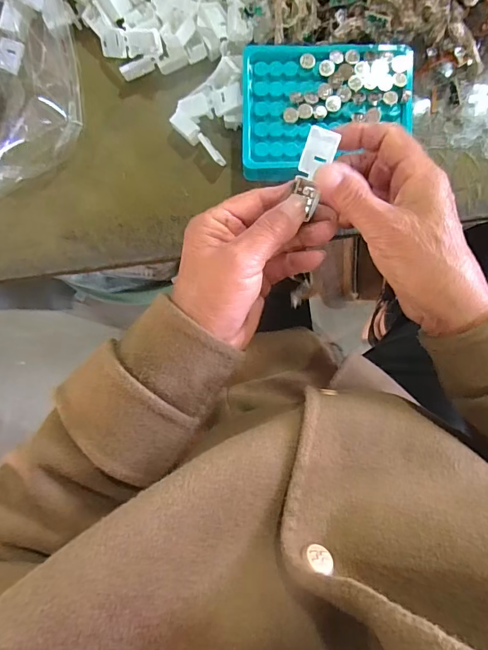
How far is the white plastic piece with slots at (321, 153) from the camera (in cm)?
25.0
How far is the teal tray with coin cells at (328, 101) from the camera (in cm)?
32.6
